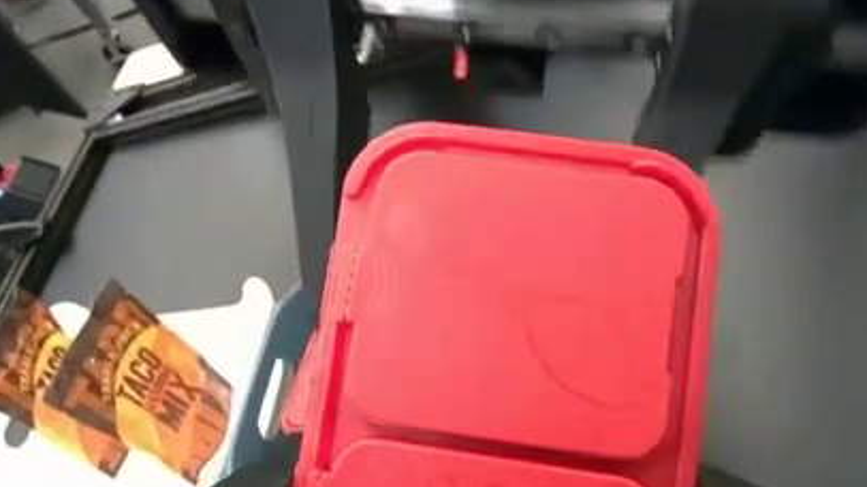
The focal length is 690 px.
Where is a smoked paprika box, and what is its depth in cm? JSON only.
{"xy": [498, 406], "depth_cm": 8.4}
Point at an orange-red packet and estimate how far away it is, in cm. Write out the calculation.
Position in the image: (137, 379)
Edges: (122, 438), (179, 335)
Size in the image = sqrt((179 - 122)**2 + (438 - 335)**2) = 118 px
Actual size ~ 6.9 cm
Distance = focal length * actual size / size in the image = 690 * 6.9 / 118 = 40.3 cm
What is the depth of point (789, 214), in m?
0.40
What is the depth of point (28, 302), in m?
0.43
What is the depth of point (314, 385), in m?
0.09
